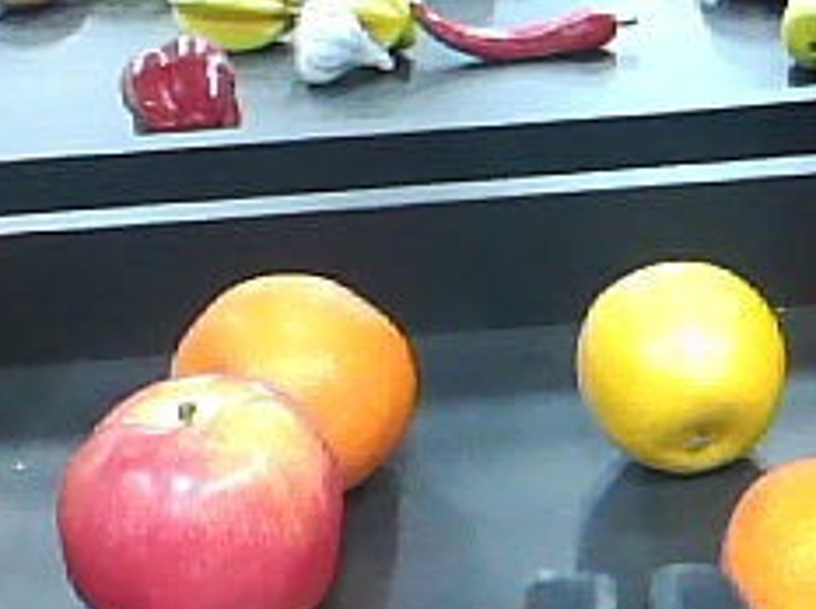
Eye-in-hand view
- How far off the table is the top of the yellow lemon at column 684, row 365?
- Around 3.0in.
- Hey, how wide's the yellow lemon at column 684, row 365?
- Around 3.2in.
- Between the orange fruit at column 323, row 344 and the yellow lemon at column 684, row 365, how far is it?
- Around 5.5in.
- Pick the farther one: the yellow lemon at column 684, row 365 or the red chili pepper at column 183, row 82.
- The red chili pepper.
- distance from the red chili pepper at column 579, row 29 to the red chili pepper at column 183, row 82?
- Around 11.9in.
